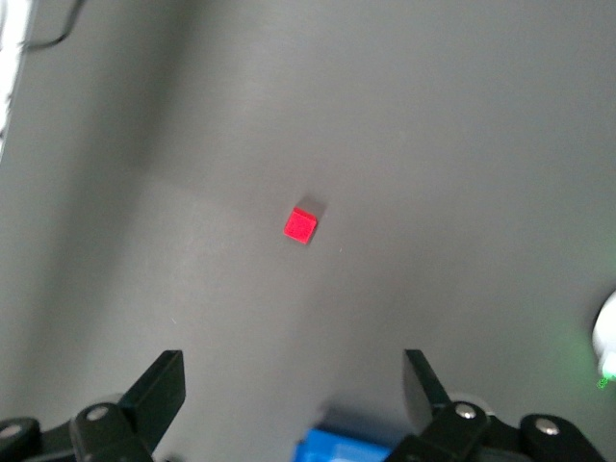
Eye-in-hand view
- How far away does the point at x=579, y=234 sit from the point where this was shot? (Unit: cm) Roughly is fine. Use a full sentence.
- Seen from the camera, the point at x=579, y=234 lies at a depth of 57 cm.
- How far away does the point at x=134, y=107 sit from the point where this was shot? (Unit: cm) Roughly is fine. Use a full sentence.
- Seen from the camera, the point at x=134, y=107 lies at a depth of 51 cm.
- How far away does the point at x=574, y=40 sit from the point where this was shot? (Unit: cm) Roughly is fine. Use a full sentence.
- Seen from the camera, the point at x=574, y=40 lies at a depth of 50 cm.
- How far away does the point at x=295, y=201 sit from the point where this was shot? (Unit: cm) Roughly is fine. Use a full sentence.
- Seen from the camera, the point at x=295, y=201 lies at a depth of 55 cm.
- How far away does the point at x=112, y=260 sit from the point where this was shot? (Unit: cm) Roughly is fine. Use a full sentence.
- Seen from the camera, the point at x=112, y=260 lies at a depth of 57 cm.
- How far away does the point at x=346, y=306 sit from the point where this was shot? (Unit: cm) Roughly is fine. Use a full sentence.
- Seen from the camera, the point at x=346, y=306 lies at a depth of 60 cm.
